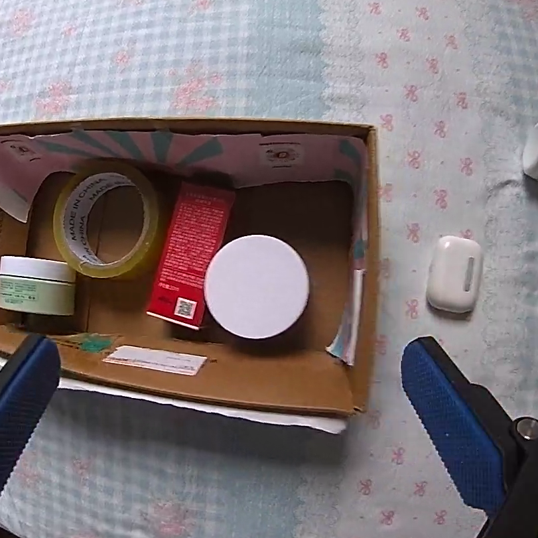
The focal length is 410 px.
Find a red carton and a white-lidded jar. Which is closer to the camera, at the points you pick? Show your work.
Red carton: at (191, 260), depth ≈ 26.4 cm
White-lidded jar: at (255, 286), depth ≈ 22.9 cm
Comparison: 22.9 < 26.4
Answer: white-lidded jar
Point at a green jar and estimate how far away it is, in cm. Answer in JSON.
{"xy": [37, 282], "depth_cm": 26.1}
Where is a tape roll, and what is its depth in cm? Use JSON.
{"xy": [108, 228], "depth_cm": 29.3}
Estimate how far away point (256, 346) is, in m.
0.27
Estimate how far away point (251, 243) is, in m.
0.23
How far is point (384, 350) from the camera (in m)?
0.27
